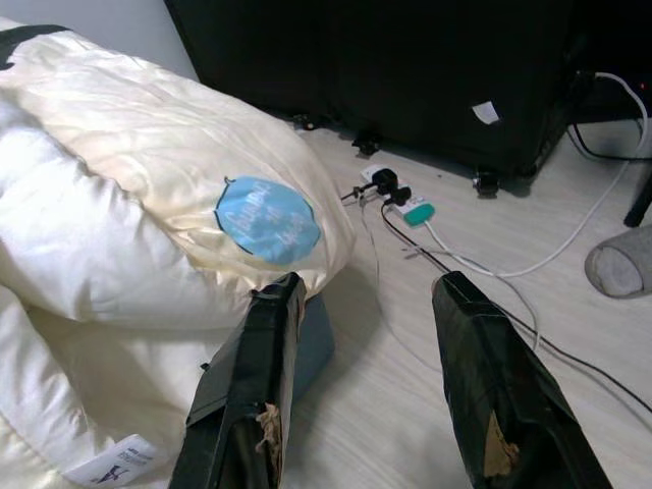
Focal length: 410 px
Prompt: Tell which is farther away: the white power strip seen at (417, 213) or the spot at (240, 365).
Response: white power strip seen at (417, 213)

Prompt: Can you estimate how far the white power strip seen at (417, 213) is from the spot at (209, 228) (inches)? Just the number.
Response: 24.1

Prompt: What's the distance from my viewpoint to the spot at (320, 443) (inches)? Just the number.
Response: 23.3

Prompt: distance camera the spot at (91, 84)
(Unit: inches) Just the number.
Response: 15.2

